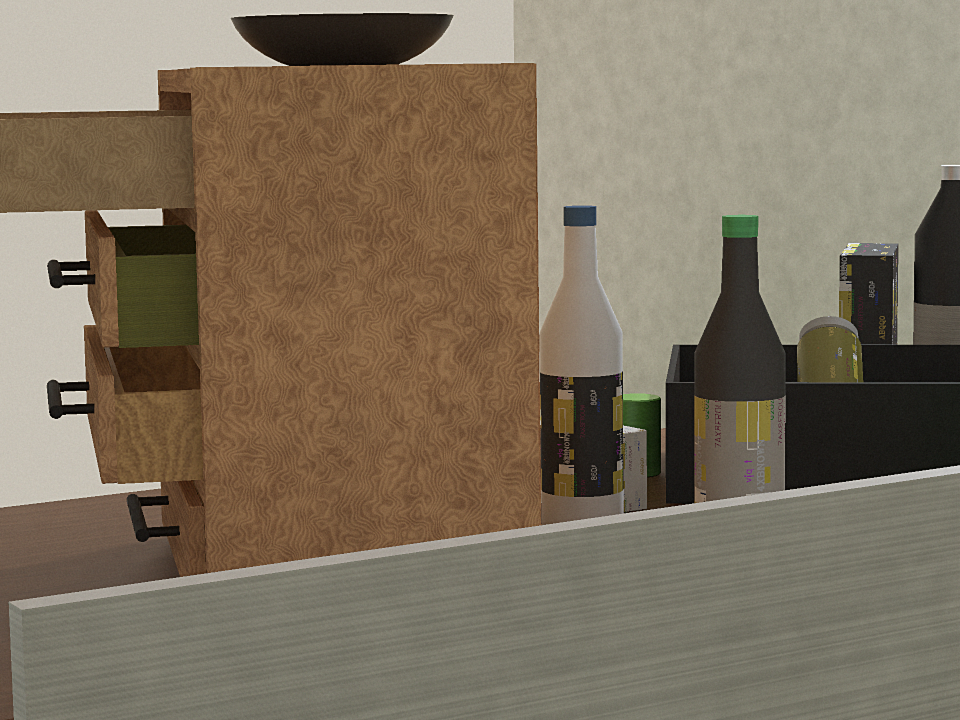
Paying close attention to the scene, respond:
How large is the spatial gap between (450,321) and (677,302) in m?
5.580

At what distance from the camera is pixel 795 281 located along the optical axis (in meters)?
6.727

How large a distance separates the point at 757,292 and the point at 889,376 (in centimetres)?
61.4

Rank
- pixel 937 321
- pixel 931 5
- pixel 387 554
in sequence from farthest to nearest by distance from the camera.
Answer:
pixel 931 5 > pixel 937 321 > pixel 387 554

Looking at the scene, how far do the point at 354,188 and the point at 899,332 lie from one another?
5046 millimetres

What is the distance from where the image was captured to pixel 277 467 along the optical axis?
1.586m

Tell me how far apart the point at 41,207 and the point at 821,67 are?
525.4 centimetres

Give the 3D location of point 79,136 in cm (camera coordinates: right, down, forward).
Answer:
(-29.3, -16.3, 155.3)

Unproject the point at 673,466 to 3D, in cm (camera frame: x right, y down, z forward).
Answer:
(19.0, 10.5, 208.5)

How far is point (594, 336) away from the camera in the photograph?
75.12 inches

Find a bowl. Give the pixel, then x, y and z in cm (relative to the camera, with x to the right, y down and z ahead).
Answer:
(342, 37), at (-10.7, -25.1, 165.0)

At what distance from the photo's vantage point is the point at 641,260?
23.776 feet

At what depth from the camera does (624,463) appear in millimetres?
2043

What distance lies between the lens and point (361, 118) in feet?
5.138

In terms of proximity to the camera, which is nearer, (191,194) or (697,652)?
(697,652)

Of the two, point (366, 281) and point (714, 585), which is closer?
point (714, 585)

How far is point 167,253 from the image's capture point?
1.904m

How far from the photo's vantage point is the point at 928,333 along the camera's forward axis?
2.415 metres
